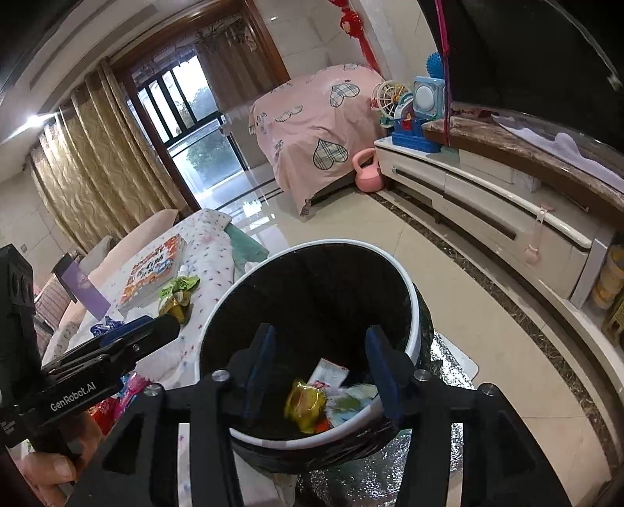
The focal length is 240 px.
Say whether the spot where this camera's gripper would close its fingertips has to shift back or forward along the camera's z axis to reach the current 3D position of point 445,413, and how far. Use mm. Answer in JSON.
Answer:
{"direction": "back", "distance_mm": 73}

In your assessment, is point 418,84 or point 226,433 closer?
point 226,433

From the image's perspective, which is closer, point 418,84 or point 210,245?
point 210,245

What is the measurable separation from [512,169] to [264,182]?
7.826 feet

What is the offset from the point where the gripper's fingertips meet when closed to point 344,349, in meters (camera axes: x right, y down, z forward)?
(0.038, 0.080, 0.199)

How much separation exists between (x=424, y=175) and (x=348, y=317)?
0.839m

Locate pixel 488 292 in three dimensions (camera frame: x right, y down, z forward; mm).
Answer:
(562, 81, 643)

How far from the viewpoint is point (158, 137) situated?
173.4 cm

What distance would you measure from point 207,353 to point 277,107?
6.070ft

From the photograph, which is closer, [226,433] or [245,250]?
[226,433]

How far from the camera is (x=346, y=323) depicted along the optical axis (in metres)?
0.308

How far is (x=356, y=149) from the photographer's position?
1266 millimetres

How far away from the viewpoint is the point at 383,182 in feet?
4.382

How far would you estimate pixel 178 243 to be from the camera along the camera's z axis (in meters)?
0.455

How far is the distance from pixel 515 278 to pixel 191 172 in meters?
3.954

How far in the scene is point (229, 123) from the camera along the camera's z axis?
284.7 centimetres

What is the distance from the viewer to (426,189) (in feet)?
2.994

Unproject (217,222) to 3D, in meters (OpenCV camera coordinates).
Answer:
(-0.278, -0.128, 0.626)

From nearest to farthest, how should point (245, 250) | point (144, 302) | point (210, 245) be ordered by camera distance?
point (144, 302) < point (210, 245) < point (245, 250)

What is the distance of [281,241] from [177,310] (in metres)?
1.094

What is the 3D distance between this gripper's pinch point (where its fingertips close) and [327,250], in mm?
134

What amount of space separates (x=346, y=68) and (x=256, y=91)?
2142 millimetres

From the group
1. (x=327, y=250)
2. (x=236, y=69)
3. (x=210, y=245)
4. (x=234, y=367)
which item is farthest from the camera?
(x=236, y=69)

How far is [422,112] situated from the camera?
0.836 meters

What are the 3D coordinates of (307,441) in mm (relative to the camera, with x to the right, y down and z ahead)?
(-5, 98, 110)

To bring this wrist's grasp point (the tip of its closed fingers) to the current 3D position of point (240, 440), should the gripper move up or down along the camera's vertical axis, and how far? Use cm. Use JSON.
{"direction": "down", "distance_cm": 7.5}

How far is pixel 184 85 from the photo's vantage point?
2370mm
